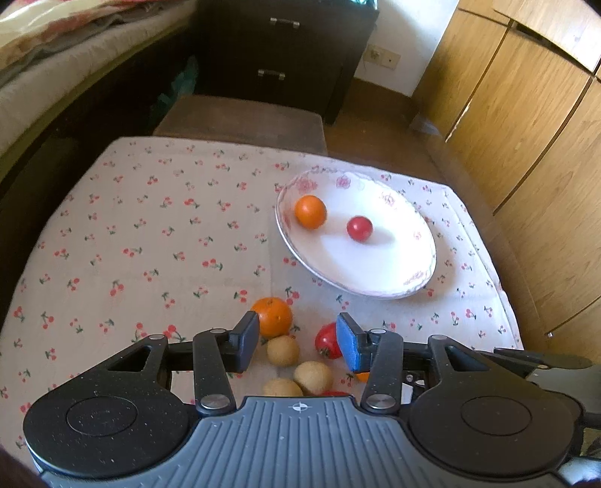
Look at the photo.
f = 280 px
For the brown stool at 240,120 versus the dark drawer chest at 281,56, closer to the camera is the brown stool.
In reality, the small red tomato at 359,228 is 3 centimetres wide.
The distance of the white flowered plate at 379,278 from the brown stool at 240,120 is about 34 centimetres.
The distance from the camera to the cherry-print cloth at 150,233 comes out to 26 centimetres.
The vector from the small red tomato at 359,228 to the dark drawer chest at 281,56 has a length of 79 centimetres.
